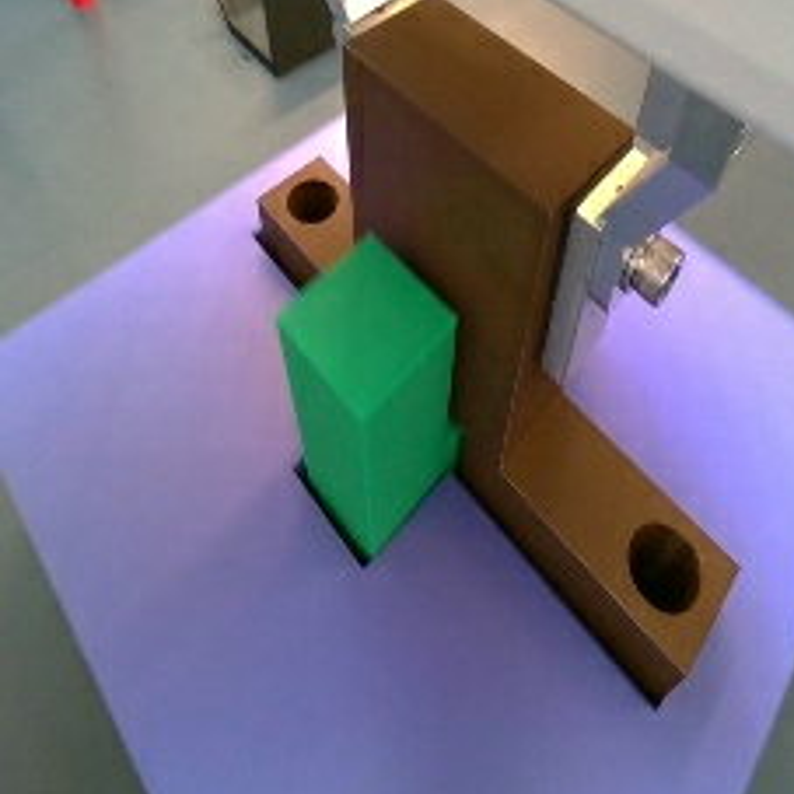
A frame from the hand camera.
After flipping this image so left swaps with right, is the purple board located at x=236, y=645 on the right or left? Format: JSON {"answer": "right"}
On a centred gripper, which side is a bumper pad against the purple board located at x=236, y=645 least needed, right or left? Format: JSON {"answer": "right"}
